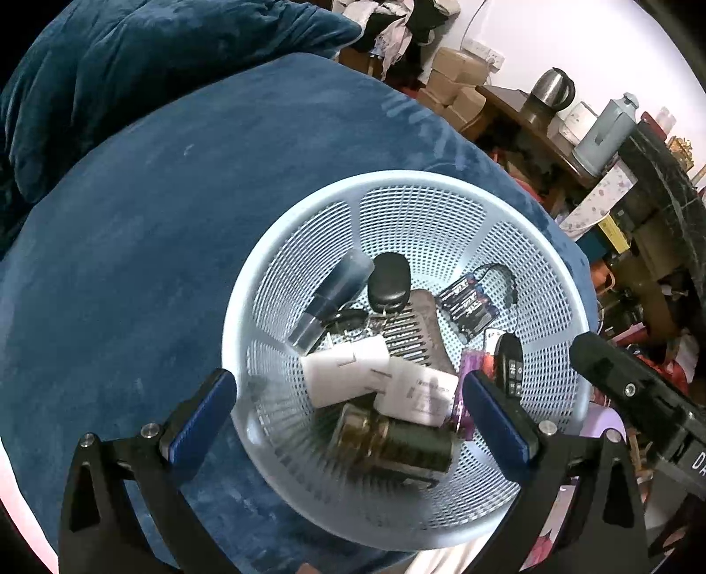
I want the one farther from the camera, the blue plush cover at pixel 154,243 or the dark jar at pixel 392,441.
The blue plush cover.
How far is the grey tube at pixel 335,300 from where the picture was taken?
About 19.7 centimetres.
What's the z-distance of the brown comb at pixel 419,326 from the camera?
About 21.2 centimetres.
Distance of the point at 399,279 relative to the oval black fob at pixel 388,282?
About 1.0 centimetres.
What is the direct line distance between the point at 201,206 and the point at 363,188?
About 19.5 centimetres.
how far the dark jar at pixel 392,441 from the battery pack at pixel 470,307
About 13.3 centimetres.
